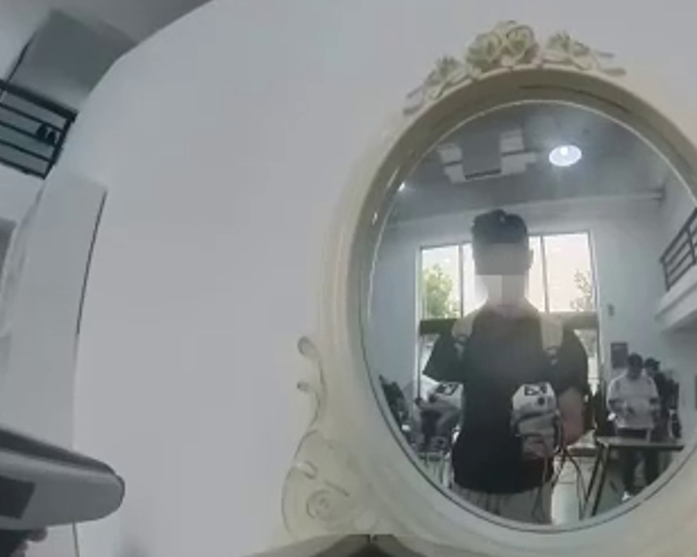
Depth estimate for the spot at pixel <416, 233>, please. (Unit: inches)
18.5 in
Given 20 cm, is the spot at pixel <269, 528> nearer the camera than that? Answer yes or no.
no
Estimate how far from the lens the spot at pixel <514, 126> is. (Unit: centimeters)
44.9 cm
